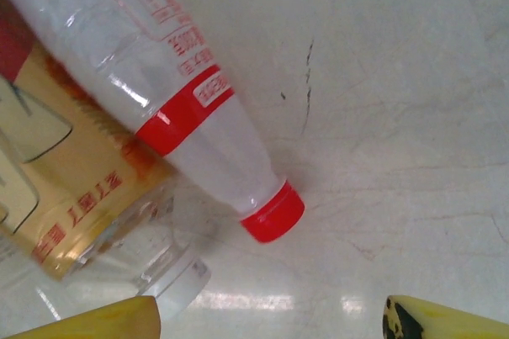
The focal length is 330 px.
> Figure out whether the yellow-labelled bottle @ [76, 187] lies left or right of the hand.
Left
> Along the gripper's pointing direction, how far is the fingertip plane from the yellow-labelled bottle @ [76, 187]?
38 millimetres
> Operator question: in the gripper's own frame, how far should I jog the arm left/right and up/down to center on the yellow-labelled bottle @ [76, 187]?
Left: 70 millimetres; up: 21 millimetres
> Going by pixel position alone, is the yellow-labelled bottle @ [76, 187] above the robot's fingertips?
Yes
